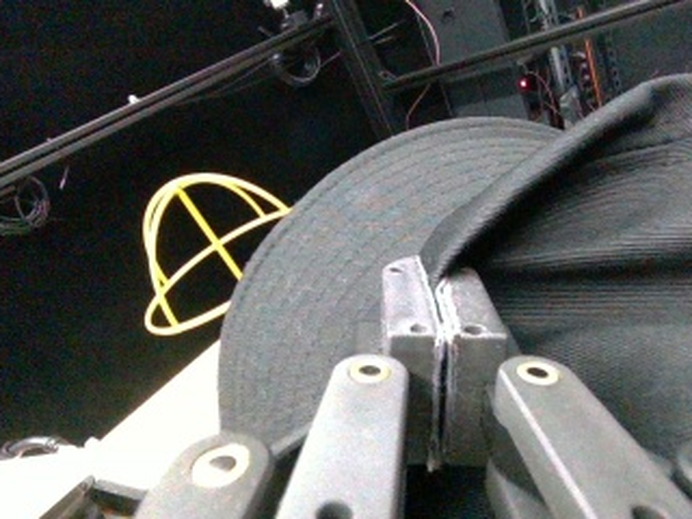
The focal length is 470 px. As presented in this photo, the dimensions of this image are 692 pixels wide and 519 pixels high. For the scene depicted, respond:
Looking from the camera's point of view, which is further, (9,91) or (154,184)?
(154,184)

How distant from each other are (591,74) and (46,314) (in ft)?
6.098

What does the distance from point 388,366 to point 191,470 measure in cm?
3.1

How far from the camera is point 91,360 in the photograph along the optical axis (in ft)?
3.892

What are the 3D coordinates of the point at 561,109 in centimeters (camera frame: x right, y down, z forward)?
(78.2, -54.6, 165.2)

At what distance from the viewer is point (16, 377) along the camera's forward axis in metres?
1.099

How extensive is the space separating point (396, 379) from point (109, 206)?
4.131 feet

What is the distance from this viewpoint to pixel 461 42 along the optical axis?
4.354 ft

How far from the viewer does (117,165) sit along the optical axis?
1.179 meters

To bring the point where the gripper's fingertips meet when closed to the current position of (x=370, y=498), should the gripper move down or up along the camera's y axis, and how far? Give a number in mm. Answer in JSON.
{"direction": "down", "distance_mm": 20}

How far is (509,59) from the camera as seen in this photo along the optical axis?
118.9 cm

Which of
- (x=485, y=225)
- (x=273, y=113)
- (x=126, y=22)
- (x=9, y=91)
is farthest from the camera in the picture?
(x=273, y=113)

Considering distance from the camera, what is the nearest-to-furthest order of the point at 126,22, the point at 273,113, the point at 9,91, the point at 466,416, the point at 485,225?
the point at 466,416 → the point at 485,225 → the point at 9,91 → the point at 126,22 → the point at 273,113

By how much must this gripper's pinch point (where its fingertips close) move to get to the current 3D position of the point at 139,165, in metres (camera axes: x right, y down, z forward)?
(-0.530, -0.242, 1.097)

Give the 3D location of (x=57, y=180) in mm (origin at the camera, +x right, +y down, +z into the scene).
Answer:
(-651, -179, 1105)

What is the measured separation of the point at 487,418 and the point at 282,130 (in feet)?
4.719

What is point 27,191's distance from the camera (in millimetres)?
1062

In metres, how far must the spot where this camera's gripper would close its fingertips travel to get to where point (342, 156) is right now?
1.506

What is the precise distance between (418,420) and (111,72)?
1.301 m

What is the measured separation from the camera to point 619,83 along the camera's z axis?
61.39 inches

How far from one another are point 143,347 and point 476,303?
1309mm

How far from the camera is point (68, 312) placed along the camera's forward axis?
3.766 ft

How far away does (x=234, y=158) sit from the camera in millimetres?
1360

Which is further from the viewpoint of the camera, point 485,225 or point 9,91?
point 9,91

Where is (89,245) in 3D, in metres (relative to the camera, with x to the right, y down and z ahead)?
(-0.610, -0.034, 1.163)

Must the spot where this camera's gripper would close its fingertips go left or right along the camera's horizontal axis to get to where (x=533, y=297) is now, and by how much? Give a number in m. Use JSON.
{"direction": "right", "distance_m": 0.029}

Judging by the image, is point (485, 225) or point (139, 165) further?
point (139, 165)
